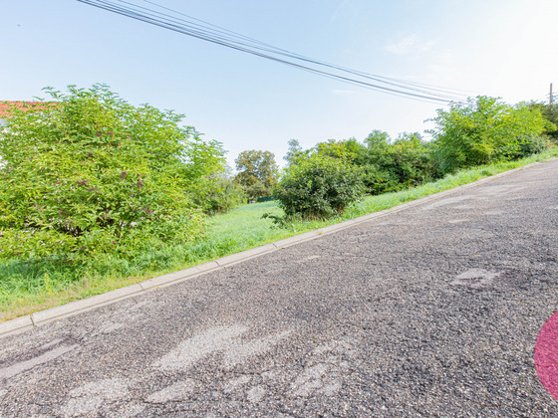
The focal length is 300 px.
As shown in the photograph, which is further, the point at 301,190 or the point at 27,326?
the point at 301,190

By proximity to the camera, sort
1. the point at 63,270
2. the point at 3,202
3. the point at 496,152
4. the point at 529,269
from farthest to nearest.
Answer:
the point at 496,152 → the point at 63,270 → the point at 3,202 → the point at 529,269

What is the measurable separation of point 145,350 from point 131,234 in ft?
7.79

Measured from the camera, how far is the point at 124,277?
4375 mm

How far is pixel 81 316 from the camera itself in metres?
3.36

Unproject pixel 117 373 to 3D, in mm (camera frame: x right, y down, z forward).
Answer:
(-1082, 1119, 2161)

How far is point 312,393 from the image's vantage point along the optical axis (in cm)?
160

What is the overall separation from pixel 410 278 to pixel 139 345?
2.41 metres

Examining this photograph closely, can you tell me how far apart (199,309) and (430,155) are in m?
14.5

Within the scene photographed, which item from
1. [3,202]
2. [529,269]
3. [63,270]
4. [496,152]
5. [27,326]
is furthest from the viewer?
[496,152]

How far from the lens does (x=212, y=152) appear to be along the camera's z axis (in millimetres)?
5244

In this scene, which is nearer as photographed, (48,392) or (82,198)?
(48,392)

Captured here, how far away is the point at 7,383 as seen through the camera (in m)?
2.28

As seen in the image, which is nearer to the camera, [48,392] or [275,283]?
[48,392]

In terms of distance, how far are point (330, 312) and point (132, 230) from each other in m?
3.31

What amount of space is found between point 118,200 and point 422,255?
407 centimetres

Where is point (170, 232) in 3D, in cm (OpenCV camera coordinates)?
(-159, 35, 470)

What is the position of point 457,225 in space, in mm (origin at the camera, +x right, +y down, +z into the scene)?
(2675, 246, 4221)

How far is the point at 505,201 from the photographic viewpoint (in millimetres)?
5124

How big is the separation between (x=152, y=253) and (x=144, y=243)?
0.84 feet

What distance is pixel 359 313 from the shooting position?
2.33 metres

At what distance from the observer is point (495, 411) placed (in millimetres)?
1227

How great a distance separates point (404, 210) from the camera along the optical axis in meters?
6.31
